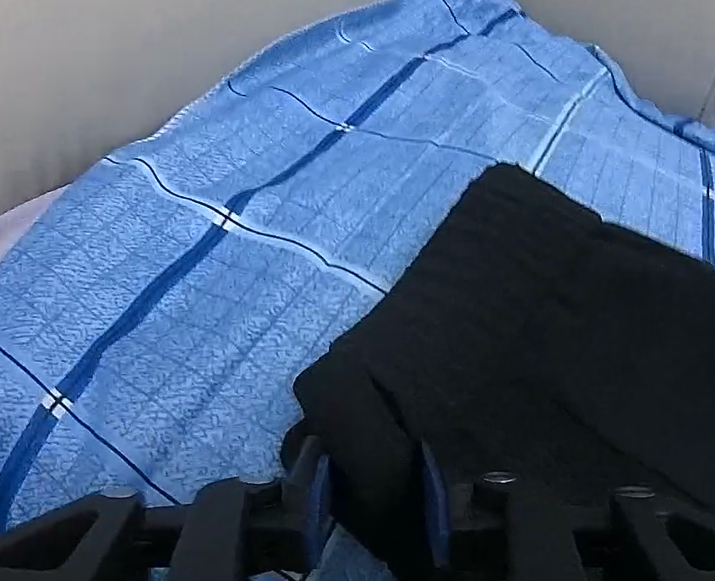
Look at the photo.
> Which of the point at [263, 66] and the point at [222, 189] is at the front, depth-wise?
point at [222, 189]
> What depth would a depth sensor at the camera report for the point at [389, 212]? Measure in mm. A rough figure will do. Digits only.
275
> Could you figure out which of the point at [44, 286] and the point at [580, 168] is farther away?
point at [580, 168]
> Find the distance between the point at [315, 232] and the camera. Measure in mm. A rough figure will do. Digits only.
260
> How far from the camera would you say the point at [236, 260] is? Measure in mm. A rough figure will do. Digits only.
243
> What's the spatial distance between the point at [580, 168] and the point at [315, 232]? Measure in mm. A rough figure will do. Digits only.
167
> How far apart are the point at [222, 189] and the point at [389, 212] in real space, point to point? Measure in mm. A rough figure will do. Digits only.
74
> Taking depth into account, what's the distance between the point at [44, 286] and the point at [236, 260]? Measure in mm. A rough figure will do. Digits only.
75
